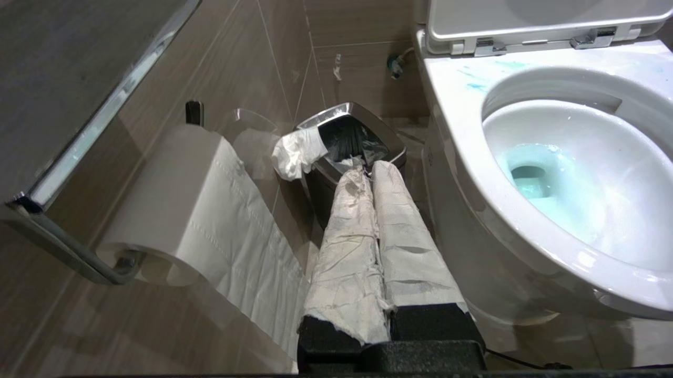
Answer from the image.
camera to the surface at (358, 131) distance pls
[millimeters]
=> 763
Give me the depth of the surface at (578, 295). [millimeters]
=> 366
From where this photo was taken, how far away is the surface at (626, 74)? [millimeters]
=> 540
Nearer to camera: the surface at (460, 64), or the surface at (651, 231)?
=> surface at (651, 231)
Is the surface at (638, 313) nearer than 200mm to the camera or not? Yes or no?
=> no
